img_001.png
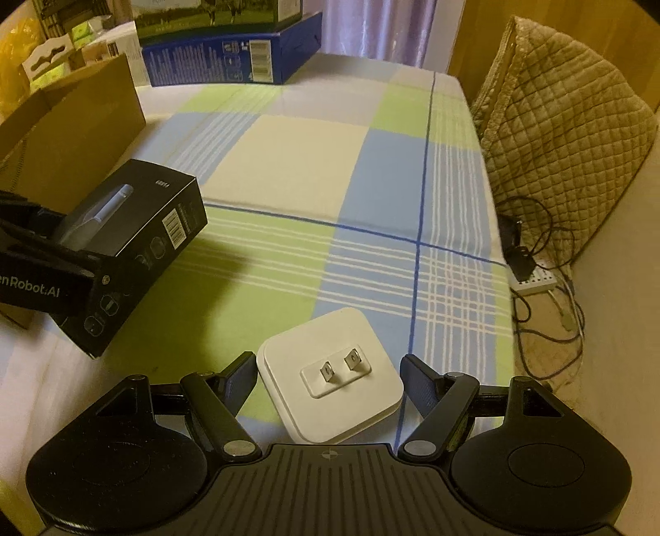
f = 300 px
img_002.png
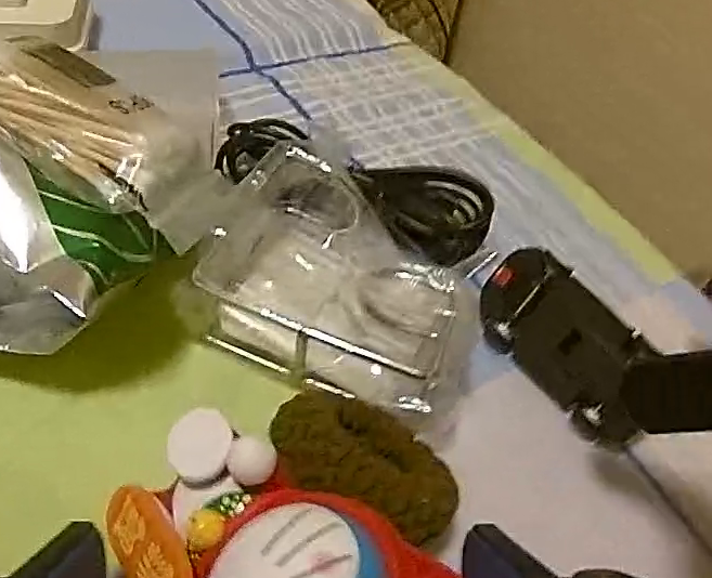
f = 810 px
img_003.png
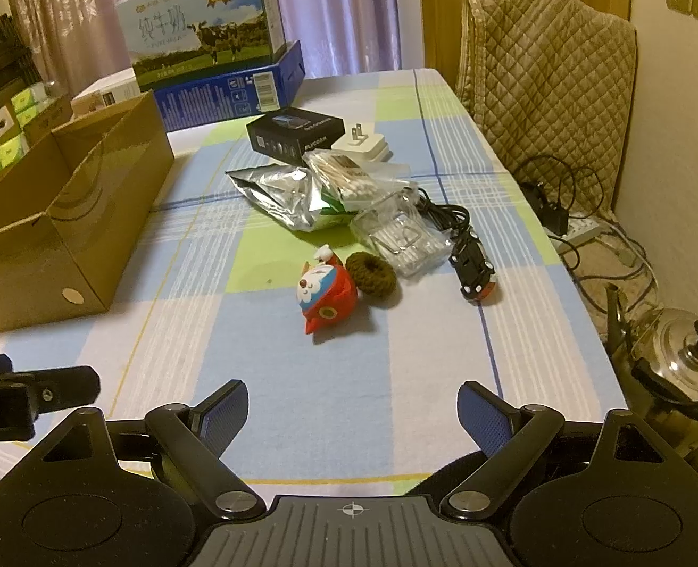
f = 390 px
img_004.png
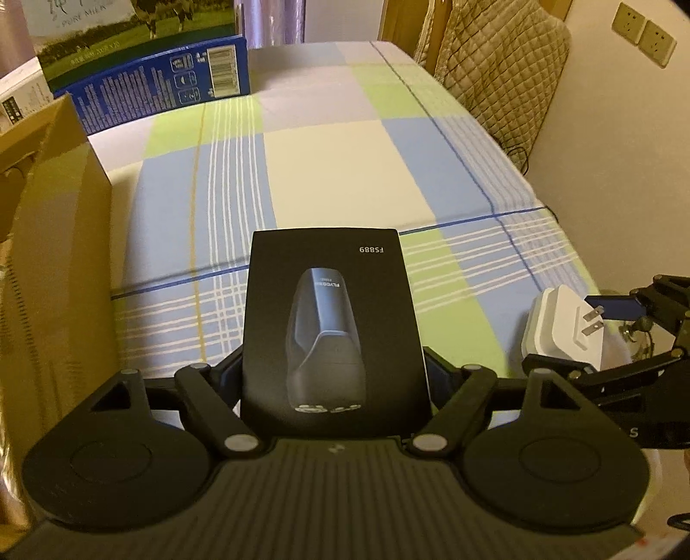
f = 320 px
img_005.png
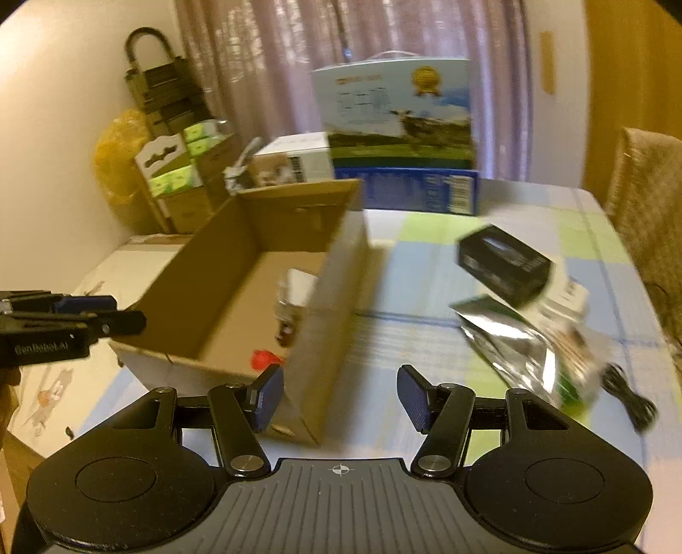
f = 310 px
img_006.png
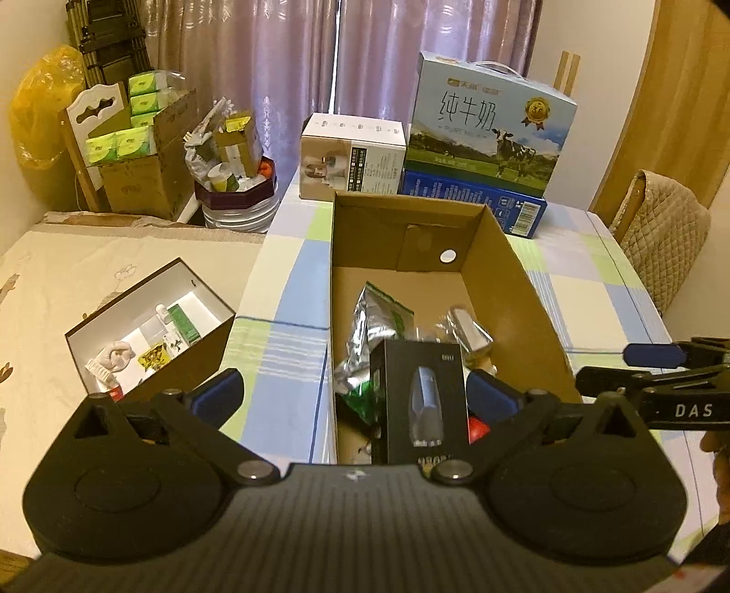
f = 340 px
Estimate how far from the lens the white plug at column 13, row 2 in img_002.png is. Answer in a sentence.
The white plug at column 13, row 2 in img_002.png sits about 10.9 inches away.
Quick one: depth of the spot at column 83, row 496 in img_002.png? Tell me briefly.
Depth: 7.3 inches.
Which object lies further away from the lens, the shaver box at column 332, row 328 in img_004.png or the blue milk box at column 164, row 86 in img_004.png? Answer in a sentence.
I'd go with the blue milk box.
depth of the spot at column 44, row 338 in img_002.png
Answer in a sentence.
I'd say 7.3 inches.
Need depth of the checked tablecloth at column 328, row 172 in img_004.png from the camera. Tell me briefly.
Somewhere near 12.2 inches.
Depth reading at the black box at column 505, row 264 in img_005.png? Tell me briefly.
Close to 14.7 inches.
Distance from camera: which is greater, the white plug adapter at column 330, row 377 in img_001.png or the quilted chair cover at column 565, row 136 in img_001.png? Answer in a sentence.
It would be the quilted chair cover.
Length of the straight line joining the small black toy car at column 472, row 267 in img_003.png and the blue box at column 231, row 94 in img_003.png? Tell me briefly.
21.8 inches
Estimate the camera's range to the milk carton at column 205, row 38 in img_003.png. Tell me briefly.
Approximately 22.0 inches.
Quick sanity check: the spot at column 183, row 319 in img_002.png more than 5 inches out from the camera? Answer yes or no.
yes
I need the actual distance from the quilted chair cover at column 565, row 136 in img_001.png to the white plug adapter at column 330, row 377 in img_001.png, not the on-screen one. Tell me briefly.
About 25.7 inches, straight-line.
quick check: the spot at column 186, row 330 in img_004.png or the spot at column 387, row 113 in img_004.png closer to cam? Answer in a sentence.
It looks like the spot at column 186, row 330 in img_004.png is nearer.
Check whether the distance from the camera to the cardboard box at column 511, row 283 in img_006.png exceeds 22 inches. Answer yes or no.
no
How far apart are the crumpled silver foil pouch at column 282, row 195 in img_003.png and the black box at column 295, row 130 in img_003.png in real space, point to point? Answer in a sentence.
That's roughly 5.1 inches.
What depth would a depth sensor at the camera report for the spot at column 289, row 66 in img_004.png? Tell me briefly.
Around 16.9 inches.
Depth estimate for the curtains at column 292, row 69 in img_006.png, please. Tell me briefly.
51.3 inches or so.
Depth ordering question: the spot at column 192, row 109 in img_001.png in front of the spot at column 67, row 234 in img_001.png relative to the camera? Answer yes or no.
no
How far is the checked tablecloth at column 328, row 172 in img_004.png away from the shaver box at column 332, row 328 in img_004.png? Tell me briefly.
About 8.5 inches.
